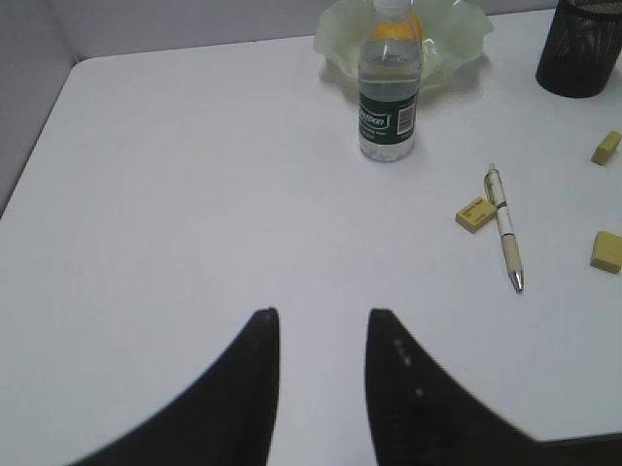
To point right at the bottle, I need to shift 0.068 meters right and 0.021 meters up.
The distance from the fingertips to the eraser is 0.349 meters.
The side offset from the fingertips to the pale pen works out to 0.171 meters right.
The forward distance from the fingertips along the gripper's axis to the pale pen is 0.300 meters.
